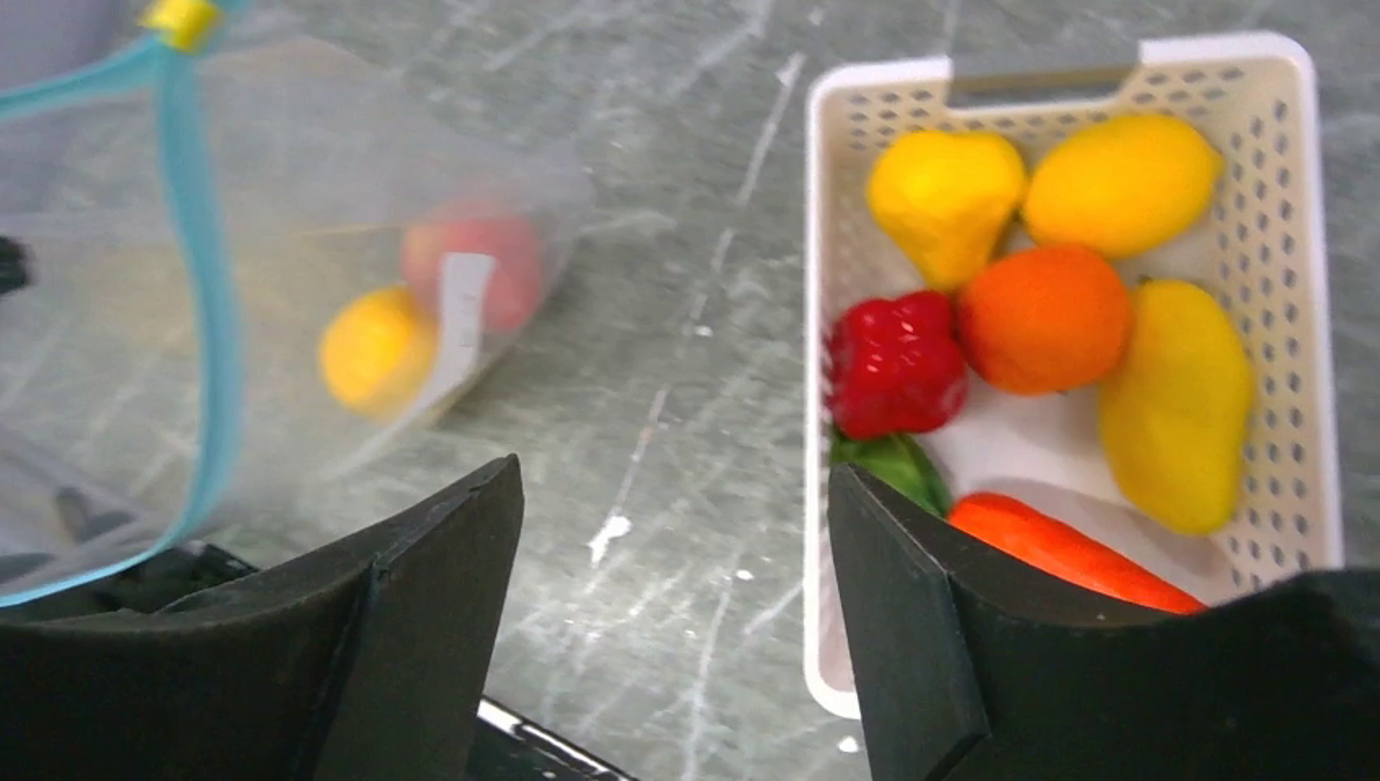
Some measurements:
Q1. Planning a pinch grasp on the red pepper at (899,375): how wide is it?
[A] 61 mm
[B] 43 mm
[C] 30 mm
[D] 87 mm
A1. [A] 61 mm

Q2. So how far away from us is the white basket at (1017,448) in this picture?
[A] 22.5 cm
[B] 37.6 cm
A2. [B] 37.6 cm

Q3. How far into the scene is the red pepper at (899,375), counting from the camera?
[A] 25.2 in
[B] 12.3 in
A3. [B] 12.3 in

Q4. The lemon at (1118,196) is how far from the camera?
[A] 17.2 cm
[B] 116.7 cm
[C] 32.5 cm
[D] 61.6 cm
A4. [C] 32.5 cm

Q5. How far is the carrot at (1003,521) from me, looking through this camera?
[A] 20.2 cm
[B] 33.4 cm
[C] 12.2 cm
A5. [B] 33.4 cm

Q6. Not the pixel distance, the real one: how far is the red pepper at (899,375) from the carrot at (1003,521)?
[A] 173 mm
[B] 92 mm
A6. [B] 92 mm

